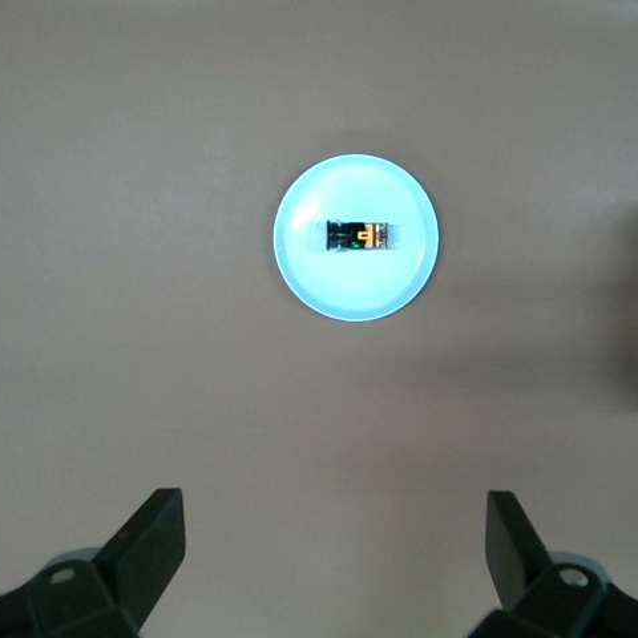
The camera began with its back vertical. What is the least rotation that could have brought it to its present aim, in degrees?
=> 80°
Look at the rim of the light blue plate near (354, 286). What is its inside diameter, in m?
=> 0.17 meters
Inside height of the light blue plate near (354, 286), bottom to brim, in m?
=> 0.01 meters
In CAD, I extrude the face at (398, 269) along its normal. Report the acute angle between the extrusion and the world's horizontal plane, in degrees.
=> 87°
